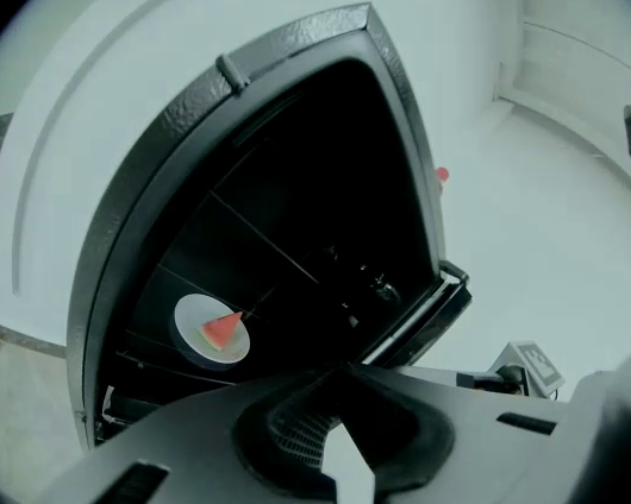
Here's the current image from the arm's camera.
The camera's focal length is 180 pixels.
Taking 20cm as the threshold, is the plate beyond it from the camera?
Answer: Yes
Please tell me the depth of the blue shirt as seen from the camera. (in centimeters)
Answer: Not in view
Depth of the point at [407, 346] from the viewer, in centimeters?
Answer: Approximately 26.3cm
How far from the camera would you say the point at [441, 276] is, in centimeters?
Answer: Approximately 28.4cm
